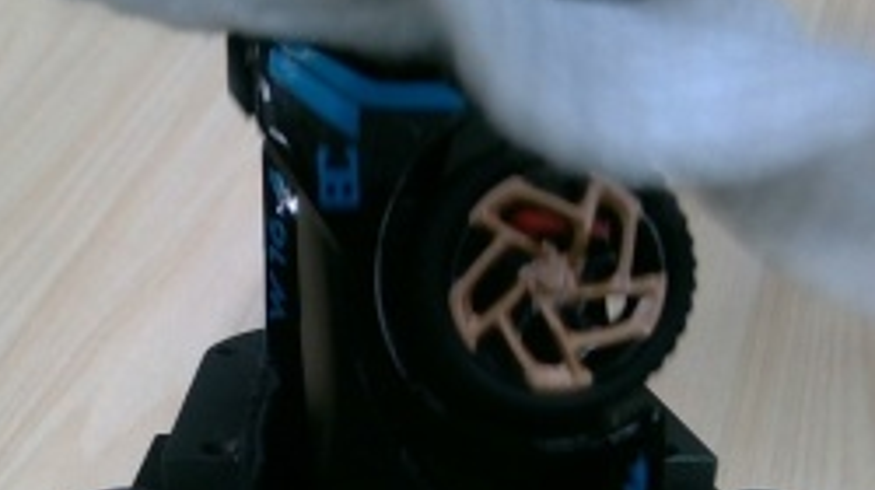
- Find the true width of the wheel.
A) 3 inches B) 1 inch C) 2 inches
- B
